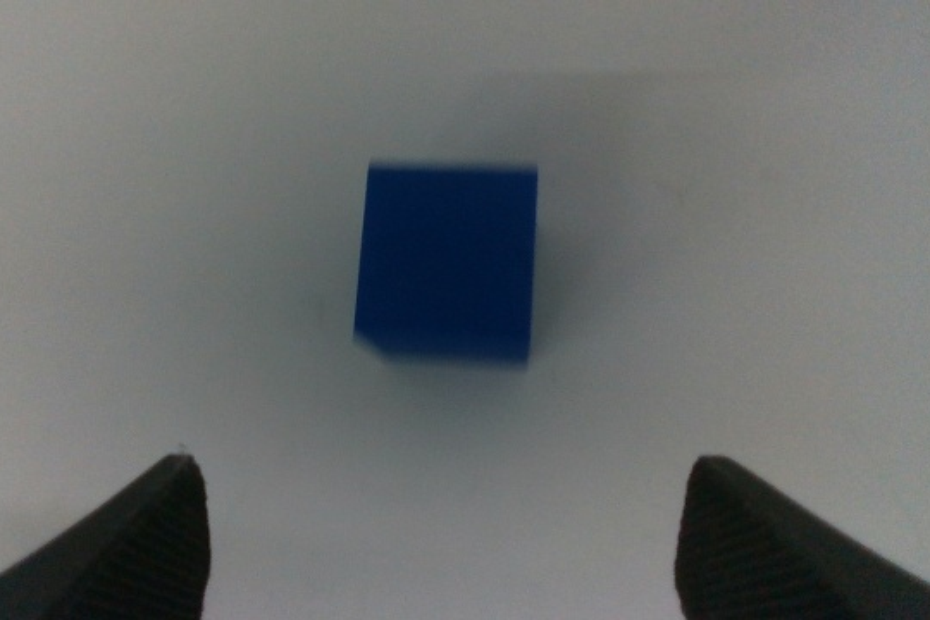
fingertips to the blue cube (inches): right: 0, up: 0, forward: 4
